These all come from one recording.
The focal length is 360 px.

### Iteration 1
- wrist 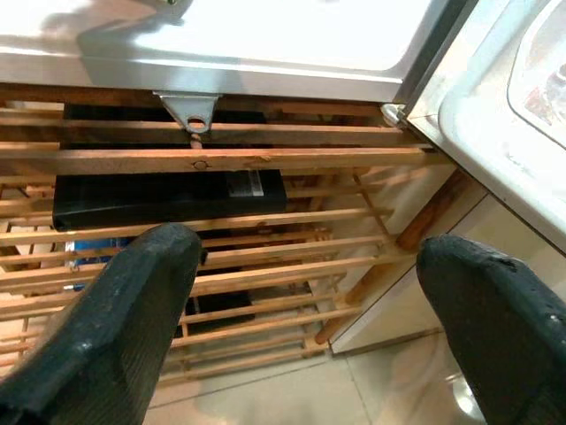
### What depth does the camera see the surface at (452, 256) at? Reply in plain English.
The surface at (452, 256) lies at roughly 3.4 inches from the camera.

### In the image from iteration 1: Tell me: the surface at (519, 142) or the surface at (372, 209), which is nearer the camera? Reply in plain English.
Between the surface at (372, 209) and the surface at (519, 142), the nearer to the camera turns out to be the surface at (519, 142).

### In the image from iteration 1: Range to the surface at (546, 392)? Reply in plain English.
The camera is separated from the surface at (546, 392) by 2.4 inches.


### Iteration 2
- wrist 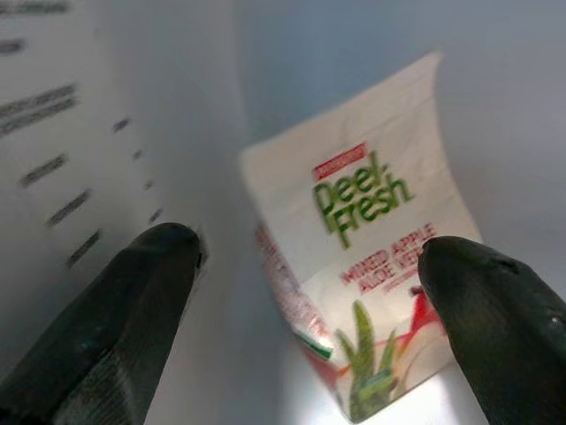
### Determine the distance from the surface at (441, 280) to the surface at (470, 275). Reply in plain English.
Measured point to point, the surface at (441, 280) and the surface at (470, 275) are 0.6 inches apart.

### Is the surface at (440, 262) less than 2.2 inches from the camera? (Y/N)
N

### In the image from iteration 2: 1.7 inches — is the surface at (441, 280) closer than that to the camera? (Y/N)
N

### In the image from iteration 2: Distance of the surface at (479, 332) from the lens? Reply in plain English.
The photo places the surface at (479, 332) at a depth of 3.0 inches.

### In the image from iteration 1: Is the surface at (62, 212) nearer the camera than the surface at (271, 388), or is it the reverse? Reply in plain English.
Depth-wise, of the surface at (62, 212) and the surface at (271, 388), the nearer is the surface at (62, 212).

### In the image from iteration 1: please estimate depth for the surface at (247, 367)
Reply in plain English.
The surface at (247, 367) has a depth from the camera of 31.7 inches.

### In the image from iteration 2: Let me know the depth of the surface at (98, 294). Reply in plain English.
The estimated depth of the surface at (98, 294) from the camera is 2.5 inches.

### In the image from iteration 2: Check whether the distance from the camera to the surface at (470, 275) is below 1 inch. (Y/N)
N

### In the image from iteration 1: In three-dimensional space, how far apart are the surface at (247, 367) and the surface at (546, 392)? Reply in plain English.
The surface at (247, 367) and the surface at (546, 392) sit about 32.4 inches from each other.

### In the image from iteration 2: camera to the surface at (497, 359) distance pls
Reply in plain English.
The camera's distance to the surface at (497, 359) comes out to 2.7 inches.

